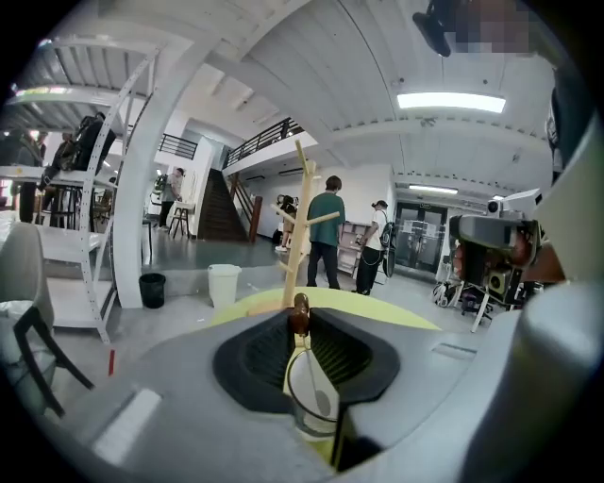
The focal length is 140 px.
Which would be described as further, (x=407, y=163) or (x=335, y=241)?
(x=407, y=163)

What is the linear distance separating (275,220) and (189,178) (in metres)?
2.42

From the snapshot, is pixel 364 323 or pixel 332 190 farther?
pixel 332 190

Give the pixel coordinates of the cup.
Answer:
(316, 401)

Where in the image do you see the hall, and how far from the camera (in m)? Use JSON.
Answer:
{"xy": [325, 232], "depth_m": 1.833}

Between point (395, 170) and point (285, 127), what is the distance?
271.2 centimetres

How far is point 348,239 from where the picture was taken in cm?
306.6

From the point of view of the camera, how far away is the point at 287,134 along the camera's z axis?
2.73m

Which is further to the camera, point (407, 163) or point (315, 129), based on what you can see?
point (407, 163)

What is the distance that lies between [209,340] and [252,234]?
357.0 cm

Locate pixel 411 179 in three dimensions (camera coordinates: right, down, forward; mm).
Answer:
(2677, -1463, 2834)

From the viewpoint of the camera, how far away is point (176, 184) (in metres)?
2.48

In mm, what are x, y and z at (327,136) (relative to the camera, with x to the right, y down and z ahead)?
(471, -1842, 2196)

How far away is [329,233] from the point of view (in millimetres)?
1839

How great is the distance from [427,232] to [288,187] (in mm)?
4235

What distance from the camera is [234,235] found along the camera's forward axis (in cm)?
337.3

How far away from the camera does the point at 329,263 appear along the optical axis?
193.0cm

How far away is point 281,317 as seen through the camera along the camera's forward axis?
0.09 metres

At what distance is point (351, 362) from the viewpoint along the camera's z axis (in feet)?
0.20
